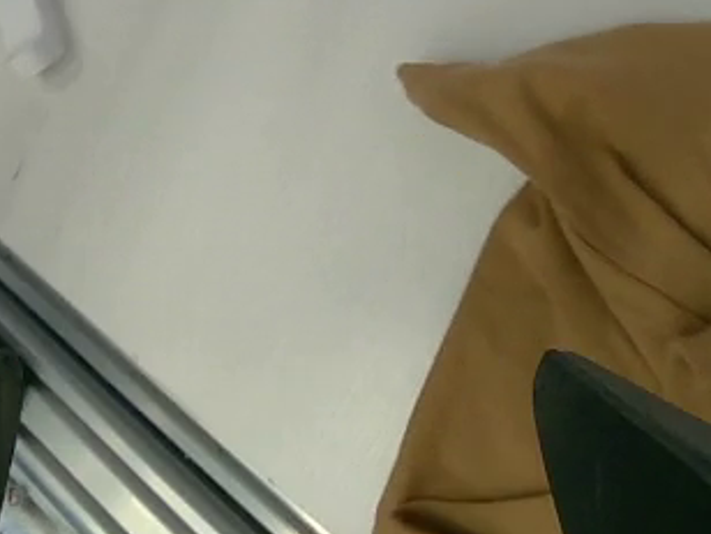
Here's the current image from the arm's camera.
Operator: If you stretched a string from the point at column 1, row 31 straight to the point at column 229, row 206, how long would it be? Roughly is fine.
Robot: about 19 centimetres
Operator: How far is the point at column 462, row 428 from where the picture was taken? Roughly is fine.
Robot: about 37 centimetres
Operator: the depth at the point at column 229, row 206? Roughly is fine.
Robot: about 45 centimetres
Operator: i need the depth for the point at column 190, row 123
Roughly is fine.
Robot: about 46 centimetres
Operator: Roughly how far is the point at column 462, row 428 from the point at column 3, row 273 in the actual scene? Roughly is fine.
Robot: about 31 centimetres
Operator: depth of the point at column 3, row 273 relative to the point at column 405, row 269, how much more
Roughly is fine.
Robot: about 13 centimetres
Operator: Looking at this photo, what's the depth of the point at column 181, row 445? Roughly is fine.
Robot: about 46 centimetres
